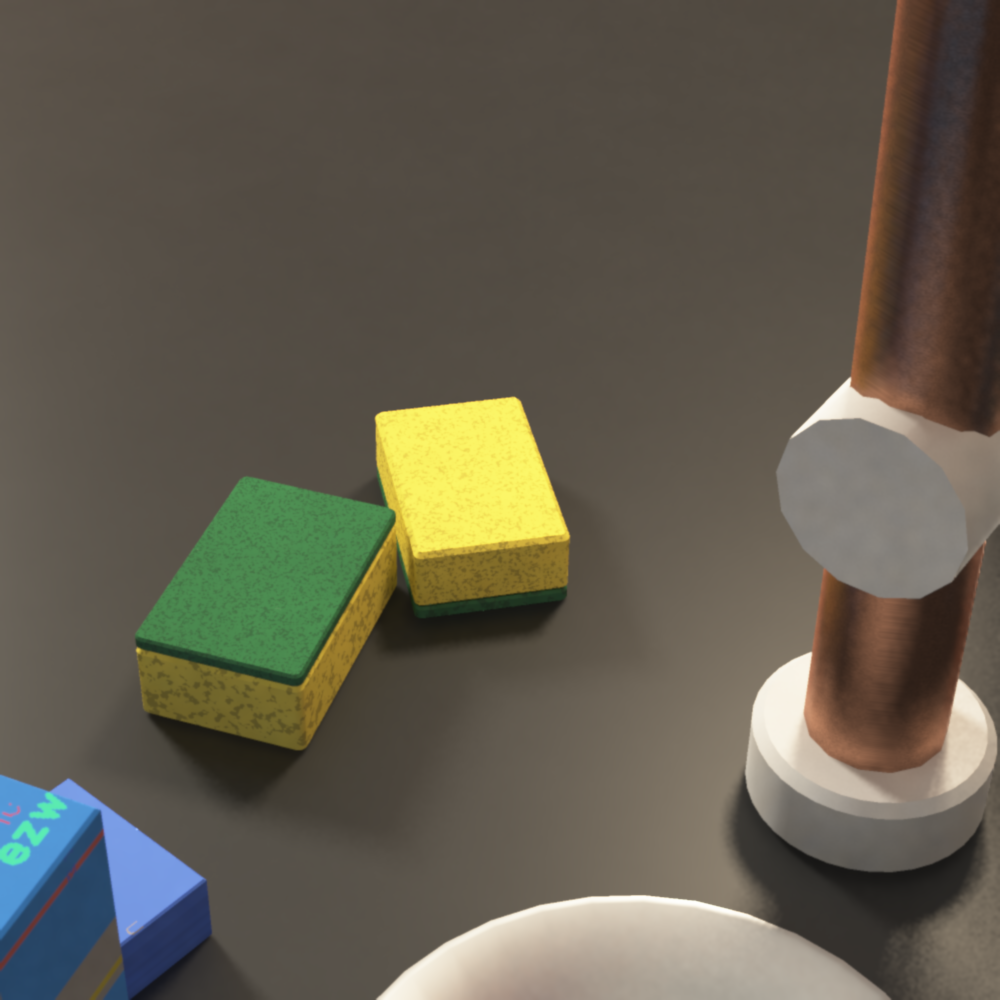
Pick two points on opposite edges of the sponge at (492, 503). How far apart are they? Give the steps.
True size ≈ 6.4 cm
Opposite edges: (396, 516), (554, 495)
Apparent size = √((554 − 396)² + (516 − 495)²) = 159 px
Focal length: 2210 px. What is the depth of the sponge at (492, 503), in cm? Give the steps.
Depth = focal length × true size ÷ apparent size = 2210 × 6.4 ÷ 159 = 89.0 cm
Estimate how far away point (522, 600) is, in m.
0.886
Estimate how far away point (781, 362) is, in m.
1.022
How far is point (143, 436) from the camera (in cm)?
97.1
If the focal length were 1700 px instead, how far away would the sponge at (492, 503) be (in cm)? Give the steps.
Depth = focal length × true size ÷ apparent size = 1700 × 6.4 ÷ 159 = 68.4 cm
